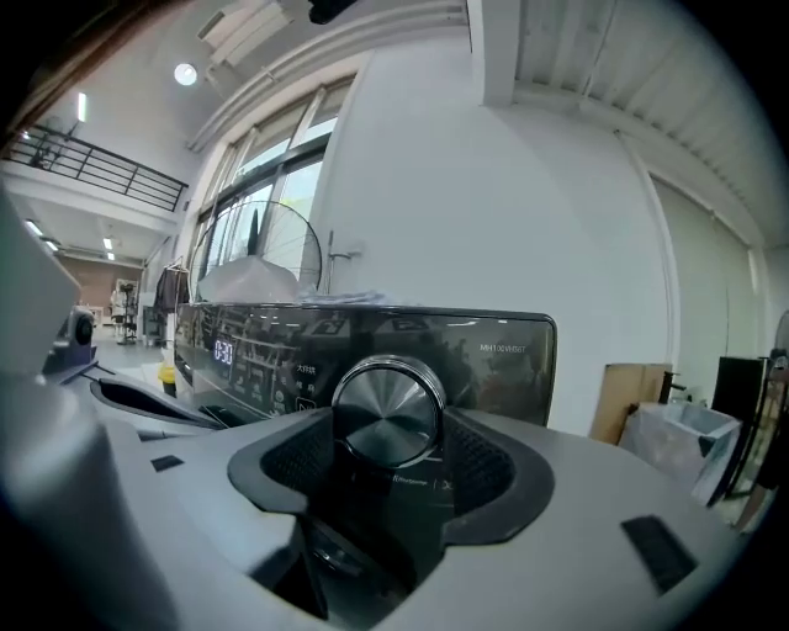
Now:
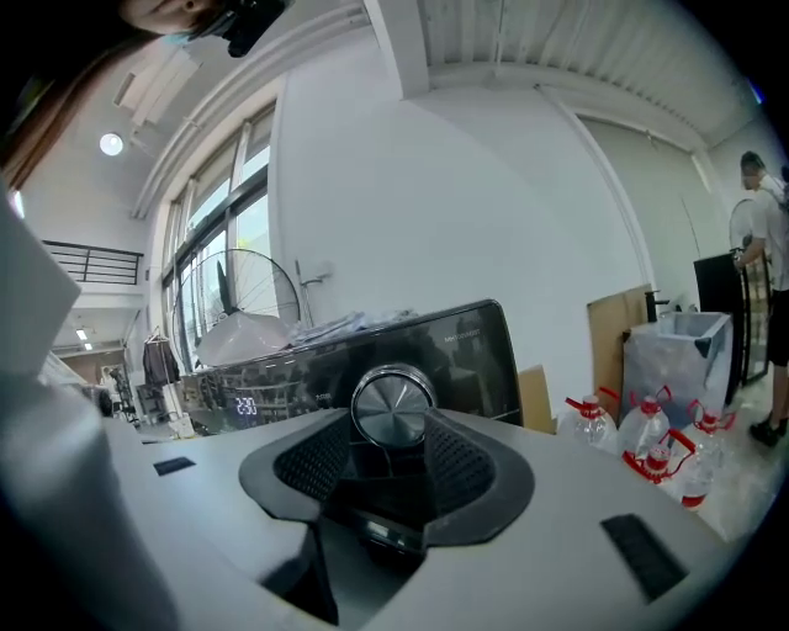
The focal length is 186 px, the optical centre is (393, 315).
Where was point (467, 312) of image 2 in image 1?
[515, 321]
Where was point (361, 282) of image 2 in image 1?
[389, 271]
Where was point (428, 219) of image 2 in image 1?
[474, 229]
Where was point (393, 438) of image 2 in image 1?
[374, 449]
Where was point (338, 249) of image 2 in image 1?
[376, 232]
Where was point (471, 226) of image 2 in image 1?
[516, 248]
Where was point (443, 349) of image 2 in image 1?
[472, 357]
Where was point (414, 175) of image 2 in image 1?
[473, 181]
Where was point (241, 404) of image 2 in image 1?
[219, 349]
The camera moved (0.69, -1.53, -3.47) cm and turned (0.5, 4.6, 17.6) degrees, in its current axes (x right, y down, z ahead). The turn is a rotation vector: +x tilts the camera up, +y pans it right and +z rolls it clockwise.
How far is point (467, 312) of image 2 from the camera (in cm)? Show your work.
In image 1: (515, 321)
Lens distortion: too large to triangulate
Depth ≈ 13.8 cm
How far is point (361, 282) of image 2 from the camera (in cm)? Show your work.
In image 1: (389, 271)
Lens distortion: small
Corrected for the turn = (389, 271) rotated by (-0.5, -4.6, -17.6) degrees = (361, 278)
Shift in y = 278 − 282 = -4 px, too small to triangulate
Depth ≈ 91.0 cm
